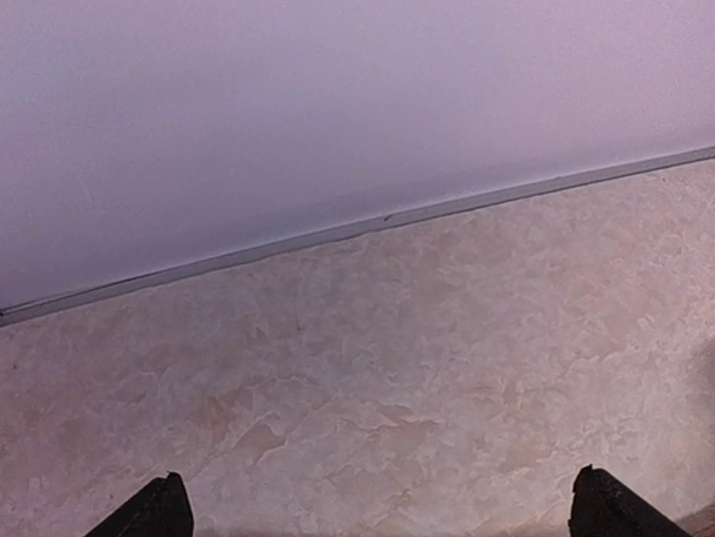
Find which of the surface at [390, 497] and the surface at [441, 97] lies farther from the camera.
(A) the surface at [390, 497]
(B) the surface at [441, 97]
B
what depth is the surface at [522, 79] at
(A) 47.0 cm
(B) 84.3 cm
A
For this image, determine the depth of the surface at [587, 528].
(A) 16.5 cm
(B) 8.3 cm
(C) 4.1 cm
(D) 33.1 cm
B
The surface at [61, 508] is how far from the camera?
(A) 52.7 cm
(B) 32.3 cm
B
